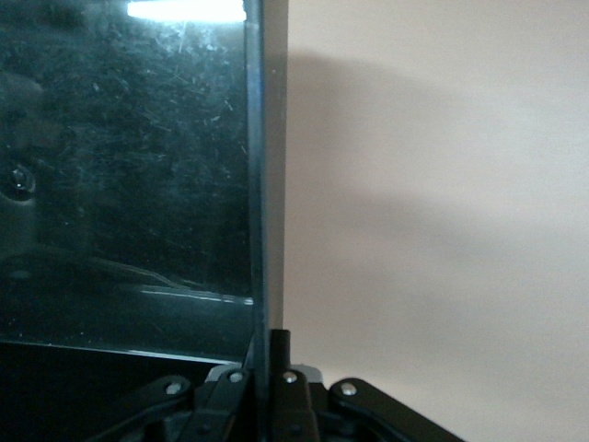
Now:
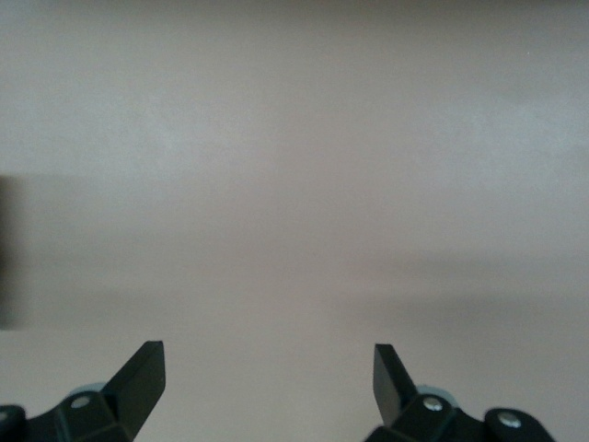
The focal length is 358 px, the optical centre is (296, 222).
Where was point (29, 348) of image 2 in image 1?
out of view
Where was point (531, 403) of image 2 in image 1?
out of view
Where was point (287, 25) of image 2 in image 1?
out of view
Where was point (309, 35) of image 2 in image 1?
out of view
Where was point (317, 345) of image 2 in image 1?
out of view
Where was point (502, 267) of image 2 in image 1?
out of view
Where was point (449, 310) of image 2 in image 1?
out of view
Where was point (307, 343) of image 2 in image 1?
out of view
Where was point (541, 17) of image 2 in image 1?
out of view
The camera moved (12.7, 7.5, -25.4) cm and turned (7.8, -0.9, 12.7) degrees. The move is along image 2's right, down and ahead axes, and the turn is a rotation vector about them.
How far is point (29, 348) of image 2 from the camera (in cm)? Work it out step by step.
In image 1: out of view, so can't triangulate
Depth by eye ≈ 58.4 cm
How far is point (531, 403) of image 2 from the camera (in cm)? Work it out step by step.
In image 1: out of view, so can't triangulate
Depth by eye ≈ 57.2 cm
